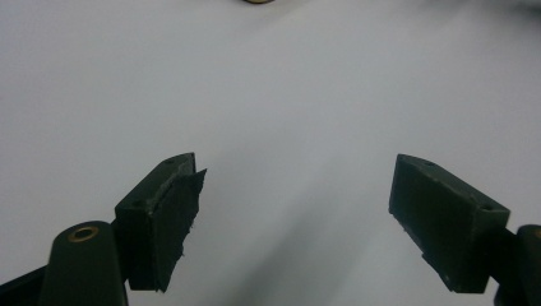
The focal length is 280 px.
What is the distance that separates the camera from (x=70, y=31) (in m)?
0.251

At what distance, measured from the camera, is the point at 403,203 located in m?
0.093

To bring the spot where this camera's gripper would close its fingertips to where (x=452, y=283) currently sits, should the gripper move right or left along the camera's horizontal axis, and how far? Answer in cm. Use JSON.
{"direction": "right", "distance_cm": 3.9}

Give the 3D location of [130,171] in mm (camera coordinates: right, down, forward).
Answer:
(-90, 12, 178)

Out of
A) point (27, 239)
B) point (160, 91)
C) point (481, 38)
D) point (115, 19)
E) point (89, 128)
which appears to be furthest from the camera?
point (481, 38)

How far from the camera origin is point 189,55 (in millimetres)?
246

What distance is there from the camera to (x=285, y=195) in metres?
0.177

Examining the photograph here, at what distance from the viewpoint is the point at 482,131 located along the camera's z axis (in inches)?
8.81

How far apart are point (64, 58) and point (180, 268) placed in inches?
8.16

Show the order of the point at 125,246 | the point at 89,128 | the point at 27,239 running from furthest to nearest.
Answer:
the point at 89,128, the point at 27,239, the point at 125,246

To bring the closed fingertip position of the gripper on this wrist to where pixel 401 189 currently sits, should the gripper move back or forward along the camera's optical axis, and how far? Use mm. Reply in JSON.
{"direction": "back", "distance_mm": 19}

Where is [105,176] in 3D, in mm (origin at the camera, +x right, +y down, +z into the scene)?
(-105, 15, 174)

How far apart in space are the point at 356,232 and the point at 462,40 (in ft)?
0.869

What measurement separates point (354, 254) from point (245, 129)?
11.1 centimetres

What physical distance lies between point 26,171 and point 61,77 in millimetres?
87

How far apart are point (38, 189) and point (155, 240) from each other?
0.488 feet

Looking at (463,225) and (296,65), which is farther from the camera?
(296,65)

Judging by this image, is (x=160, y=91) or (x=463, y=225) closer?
(x=463, y=225)

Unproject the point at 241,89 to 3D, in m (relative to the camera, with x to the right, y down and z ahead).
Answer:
(-0.024, -0.052, 0.227)

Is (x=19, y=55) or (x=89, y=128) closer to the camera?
(x=89, y=128)

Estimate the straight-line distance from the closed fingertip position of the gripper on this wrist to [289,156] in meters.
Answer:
0.081

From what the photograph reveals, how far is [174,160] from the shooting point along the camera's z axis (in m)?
0.092

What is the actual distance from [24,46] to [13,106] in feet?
0.237

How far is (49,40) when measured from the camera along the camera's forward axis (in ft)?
0.795

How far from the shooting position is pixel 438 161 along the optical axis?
7.99 inches

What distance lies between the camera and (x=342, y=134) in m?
0.210

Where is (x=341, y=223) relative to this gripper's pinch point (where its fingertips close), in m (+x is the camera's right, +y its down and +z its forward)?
(0.034, 0.036, 0.057)
